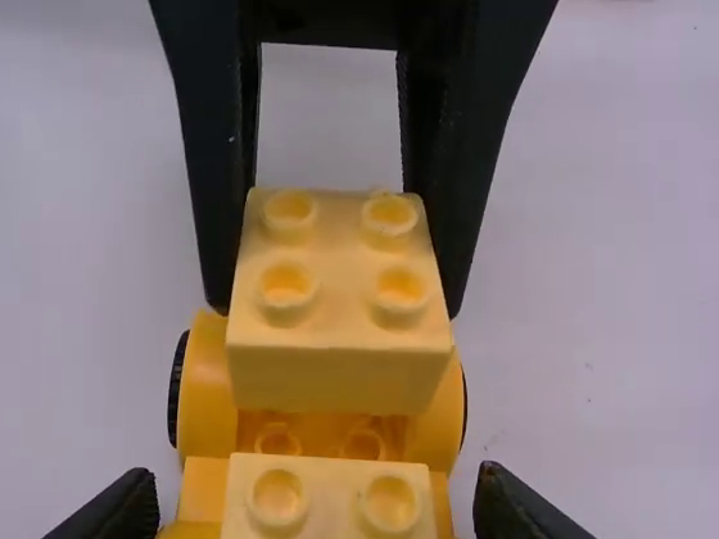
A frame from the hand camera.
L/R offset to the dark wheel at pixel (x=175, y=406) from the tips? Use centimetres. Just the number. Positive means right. -2.8
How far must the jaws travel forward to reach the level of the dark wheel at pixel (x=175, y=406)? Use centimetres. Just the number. 1.3
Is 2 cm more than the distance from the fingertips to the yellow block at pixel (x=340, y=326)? No
